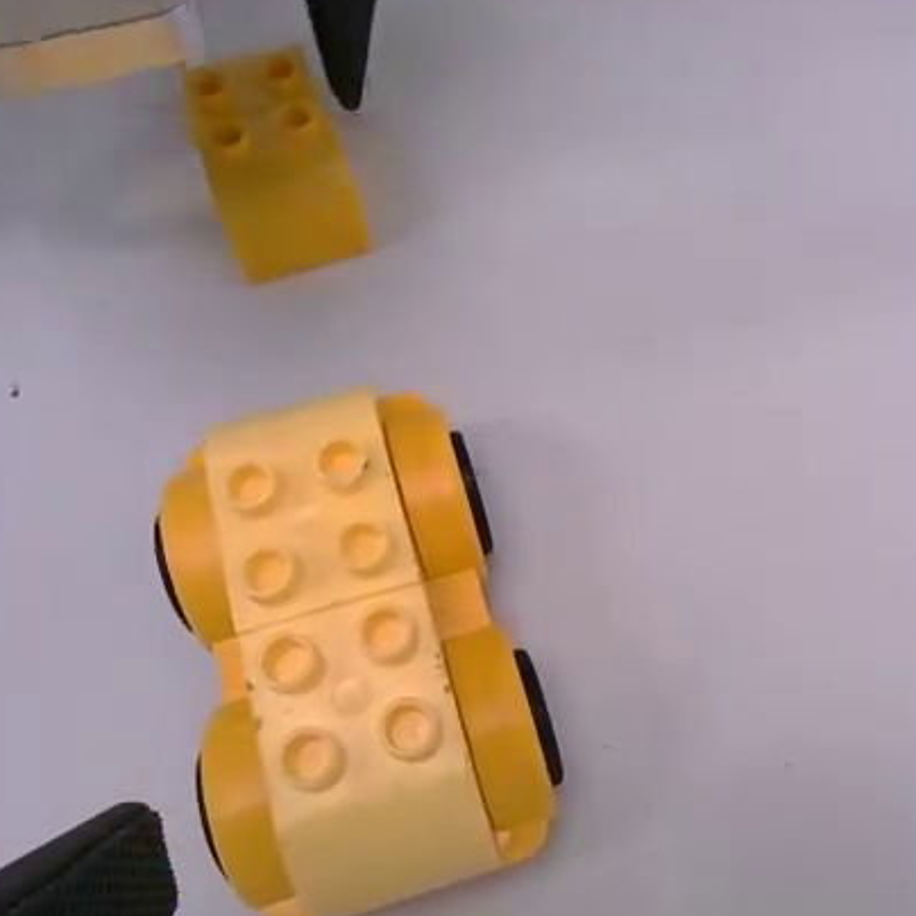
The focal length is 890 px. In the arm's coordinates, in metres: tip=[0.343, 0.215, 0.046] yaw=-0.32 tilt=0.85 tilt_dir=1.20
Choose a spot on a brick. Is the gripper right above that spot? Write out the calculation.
Brick: at (280, 173)
Spot straight below the gripper: (569, 871)
Gap right in the image ≈ -0.069 m
Gap up in the image ≈ 0.150 m
Image right, in the arm's axes = (cos(yaw), sin(yaw)) = (cos(-0.32), sin(-0.32)) = (0.949, -0.315)
Image up, in the arm's axes = (-sin(yaw), cos(yaw)) = (0.315, 0.949)
Move = gap right * image right + gap up * image up = -0.069 * (0.949, -0.315) + 0.150 * (0.315, 0.949) = (-0.018, 0.164) m
Target = tip + move = (0.343, 0.215) + (-0.018, 0.164) = (0.325, 0.379) m
Length of the move = sqrt((-0.018)^2 + 0.164^2) = 0.165 m
Lined up (within 0.02 m)? 0.165 >= 0.02, so no
